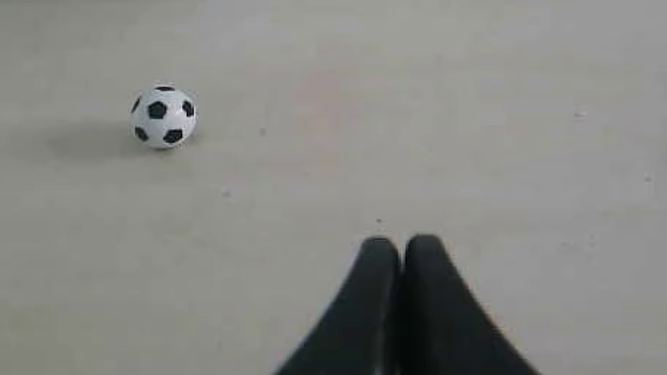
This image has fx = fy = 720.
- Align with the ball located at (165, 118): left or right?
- left
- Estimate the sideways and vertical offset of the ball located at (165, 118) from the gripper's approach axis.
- left by 131 mm, then down by 81 mm
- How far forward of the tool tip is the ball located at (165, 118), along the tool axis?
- roughly 274 mm
